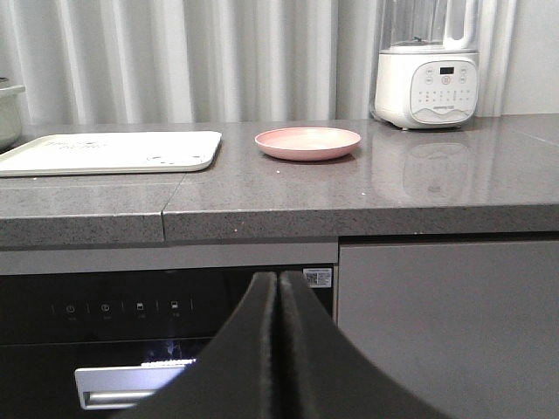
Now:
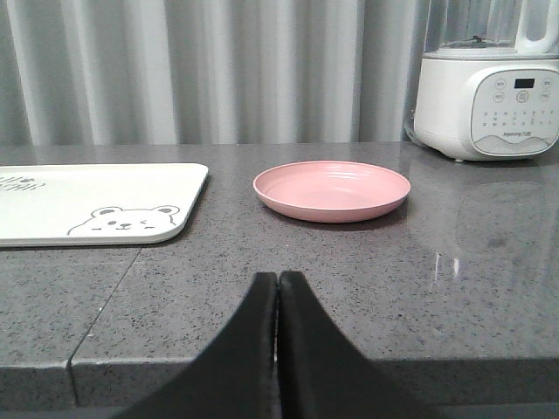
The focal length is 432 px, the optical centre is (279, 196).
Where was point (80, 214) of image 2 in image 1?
[139, 159]
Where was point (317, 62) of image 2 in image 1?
[301, 58]
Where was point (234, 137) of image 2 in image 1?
[237, 117]
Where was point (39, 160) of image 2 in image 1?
[93, 131]
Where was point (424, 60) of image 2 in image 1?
[380, 55]
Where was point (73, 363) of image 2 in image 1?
[164, 213]
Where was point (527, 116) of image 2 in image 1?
[450, 94]
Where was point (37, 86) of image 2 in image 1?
[85, 78]
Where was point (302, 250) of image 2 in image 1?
[287, 173]
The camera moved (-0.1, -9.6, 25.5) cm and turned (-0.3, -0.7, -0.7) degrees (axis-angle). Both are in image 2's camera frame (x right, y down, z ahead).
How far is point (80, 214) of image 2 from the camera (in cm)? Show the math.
Same point in image 1: (139, 159)
Lens distortion: small
Corrected for the turn = (139, 159) rotated by (0.3, 0.7, 0.7) degrees = (145, 155)
Parallax in x = 145 - 80 = 65 px
Pixels from centre = 145 - 279 = -134 px
Depth = (focal length * move right - pixels from centre * move ahead) / parallax = (432 * (-0.1) - (-134) * 25.5) / 65 = (-43.2 - (-3417)) / 65 = 3373.8 / 65 = 51.9 cm
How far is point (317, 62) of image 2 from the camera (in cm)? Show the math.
Same point in image 1: (301, 58)
Lens distortion: small
Corrected for the turn = (301, 58) rotated by (0.3, 0.7, 0.7) degrees = (308, 56)
Parallax in x = 308 - 317 = -9 px, too small to triangulate
Estimated depth ~ 88.0 cm
